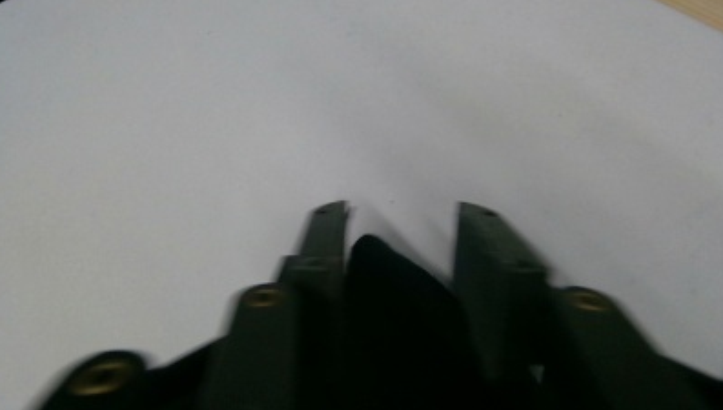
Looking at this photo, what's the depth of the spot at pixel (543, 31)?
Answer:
Approximately 14.6 centimeters.
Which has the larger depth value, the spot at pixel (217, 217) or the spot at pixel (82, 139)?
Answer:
The spot at pixel (82, 139).
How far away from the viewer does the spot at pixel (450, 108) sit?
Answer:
Approximately 13.5 centimeters.
